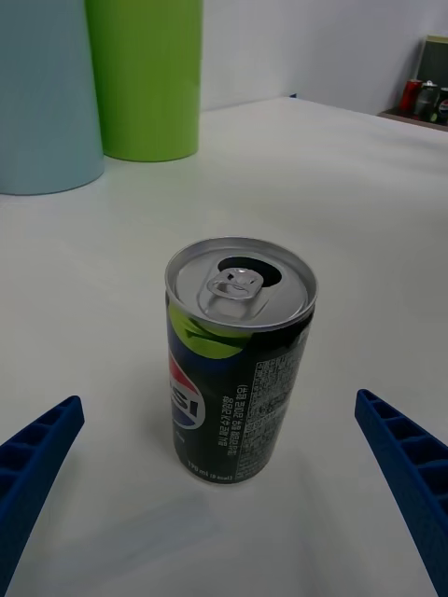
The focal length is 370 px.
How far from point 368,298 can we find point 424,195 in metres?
0.252

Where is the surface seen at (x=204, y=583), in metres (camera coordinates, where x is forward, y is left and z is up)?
(0.141, 0.007, -0.110)

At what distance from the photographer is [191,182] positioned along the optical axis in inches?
17.79

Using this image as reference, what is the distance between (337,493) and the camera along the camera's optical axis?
0.170 metres

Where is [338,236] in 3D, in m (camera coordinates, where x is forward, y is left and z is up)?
(0.361, -0.114, 0.063)

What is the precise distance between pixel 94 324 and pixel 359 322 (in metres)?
0.186

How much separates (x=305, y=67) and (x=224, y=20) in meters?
0.319

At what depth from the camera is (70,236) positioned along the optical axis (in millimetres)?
339

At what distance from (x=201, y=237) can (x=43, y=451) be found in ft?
0.835

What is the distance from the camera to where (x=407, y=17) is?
1146 millimetres

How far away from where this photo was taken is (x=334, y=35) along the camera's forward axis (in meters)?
0.926

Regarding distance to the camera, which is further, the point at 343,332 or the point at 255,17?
the point at 255,17

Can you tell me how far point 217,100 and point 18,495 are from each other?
0.799 metres

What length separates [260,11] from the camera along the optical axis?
2.331 ft

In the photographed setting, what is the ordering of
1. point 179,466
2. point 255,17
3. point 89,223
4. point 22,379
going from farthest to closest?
point 255,17
point 89,223
point 22,379
point 179,466

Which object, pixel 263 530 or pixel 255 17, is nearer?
pixel 263 530

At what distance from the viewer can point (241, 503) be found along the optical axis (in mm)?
164

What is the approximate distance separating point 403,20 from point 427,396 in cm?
138.9

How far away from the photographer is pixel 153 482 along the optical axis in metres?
0.169

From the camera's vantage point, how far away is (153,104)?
452mm

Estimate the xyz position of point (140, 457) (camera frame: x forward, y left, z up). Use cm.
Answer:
(17.8, 4.0, -7.7)

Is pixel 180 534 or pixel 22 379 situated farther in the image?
pixel 22 379

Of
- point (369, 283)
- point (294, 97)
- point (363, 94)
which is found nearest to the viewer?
point (369, 283)
